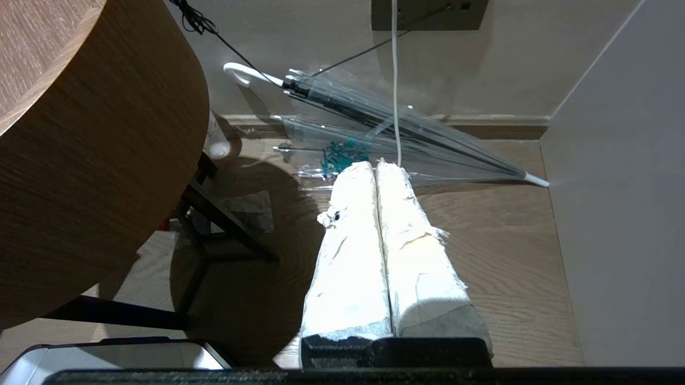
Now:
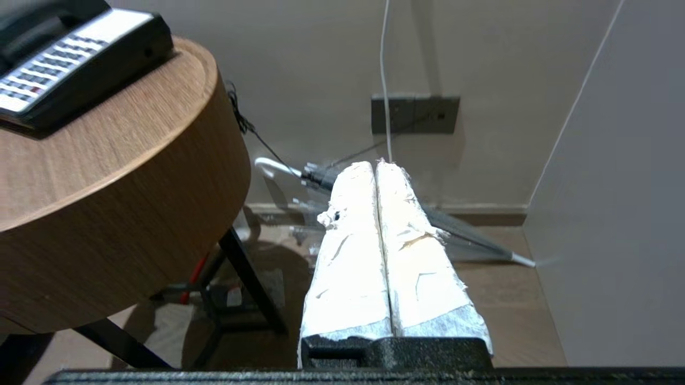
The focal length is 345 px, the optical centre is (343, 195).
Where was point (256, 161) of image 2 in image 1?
[223, 69]
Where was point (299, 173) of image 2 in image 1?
[280, 82]
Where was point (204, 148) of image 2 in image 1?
[113, 96]
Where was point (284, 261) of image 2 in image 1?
[271, 181]
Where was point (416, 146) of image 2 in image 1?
[427, 46]
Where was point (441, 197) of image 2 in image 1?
[452, 107]
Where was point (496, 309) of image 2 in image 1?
[501, 234]
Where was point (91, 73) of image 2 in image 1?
out of view
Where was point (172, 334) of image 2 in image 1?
[157, 262]
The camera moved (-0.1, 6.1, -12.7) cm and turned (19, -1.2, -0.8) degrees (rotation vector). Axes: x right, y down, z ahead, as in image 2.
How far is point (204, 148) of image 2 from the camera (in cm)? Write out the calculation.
Same point in image 1: (113, 96)
Lens distortion: small
Without the rotation = (113, 96) rotated by (-19, 1.2, 0.8) degrees = (132, 211)
Shift in x = 132 - 204 = -72 px
Pixels from centre = 132 - 343 = -211 px
Depth = (focal length * move right - pixels from centre * move ahead) / shift = (345 * (-0.1) - (-211) * (-12.7)) / (-72) = (-34.5 - 2679.7) / (-72) = -2714.2 / (-72) = 37.7 cm
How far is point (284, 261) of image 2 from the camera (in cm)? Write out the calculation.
Same point in image 1: (271, 181)
Lens distortion: small
Without the rotation = (271, 181) rotated by (-19, 1.2, 0.8) degrees = (275, 297)
Shift in y = 297 - 261 = 36 px
Pixels from centre = 297 - 195 = 102 px
Depth = (focal length * move down - pixels from centre * move ahead) / shift = (345 * 6.1 - 102 * (-12.7)) / 36 = (2104.5 - (-1295.4)) / 36 = 3399.9 / 36 = 94.4 cm
